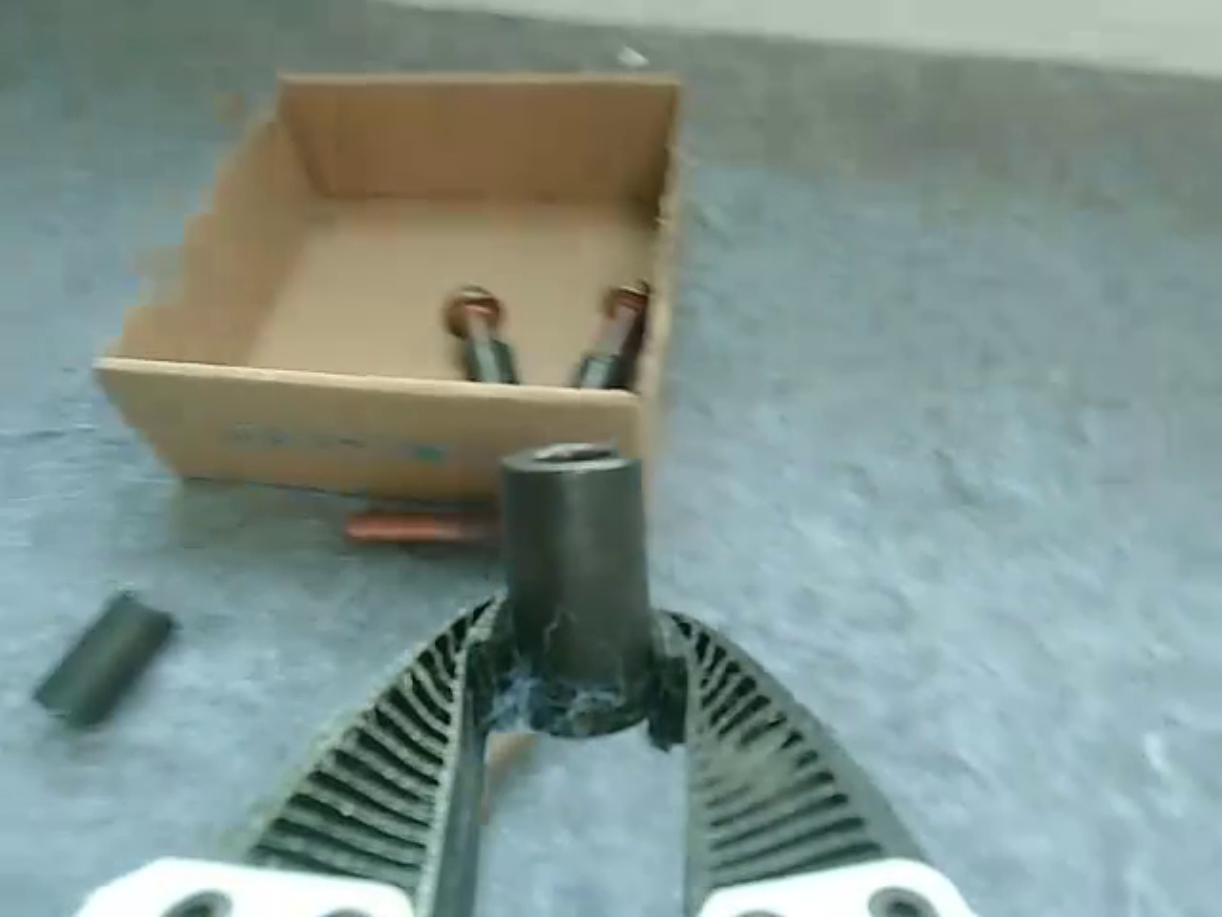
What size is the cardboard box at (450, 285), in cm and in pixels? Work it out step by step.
Real span ≈ 15.7 cm
Opposite edges: (174, 279), (670, 290)
Apparent span = √((670 − 174)² + (290 − 279)²) = 496 px
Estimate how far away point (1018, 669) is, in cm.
22.2
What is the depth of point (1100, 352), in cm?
28.2
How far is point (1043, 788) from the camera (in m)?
0.20
